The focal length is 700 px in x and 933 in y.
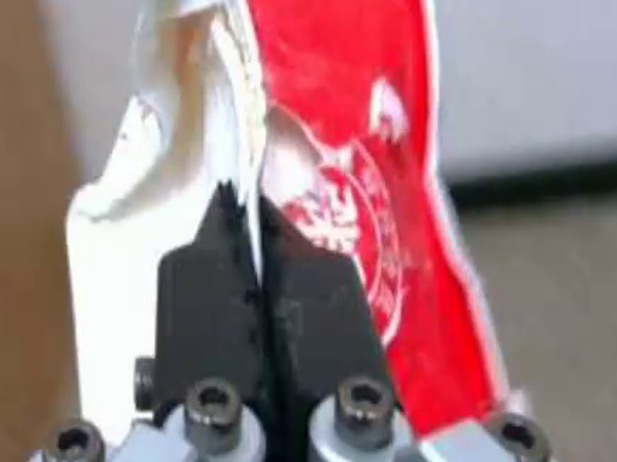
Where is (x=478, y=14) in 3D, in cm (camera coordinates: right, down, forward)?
(16.3, -16.1, 72.8)

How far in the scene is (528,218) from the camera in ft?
2.690

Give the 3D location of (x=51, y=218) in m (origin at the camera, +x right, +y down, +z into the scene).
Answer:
(-0.266, -0.010, 0.686)

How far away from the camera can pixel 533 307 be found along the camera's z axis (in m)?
0.722

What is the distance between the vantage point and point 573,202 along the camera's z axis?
2.673ft

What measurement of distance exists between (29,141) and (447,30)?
0.428 m

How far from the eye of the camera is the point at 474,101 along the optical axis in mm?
766

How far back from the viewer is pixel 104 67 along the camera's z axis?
74.8 centimetres

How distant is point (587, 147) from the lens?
0.789 meters

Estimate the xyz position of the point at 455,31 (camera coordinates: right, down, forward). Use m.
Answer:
(0.143, -0.151, 0.737)

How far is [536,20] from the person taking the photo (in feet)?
2.398

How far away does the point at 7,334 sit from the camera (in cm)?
58.0

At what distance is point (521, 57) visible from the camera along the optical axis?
74.8cm
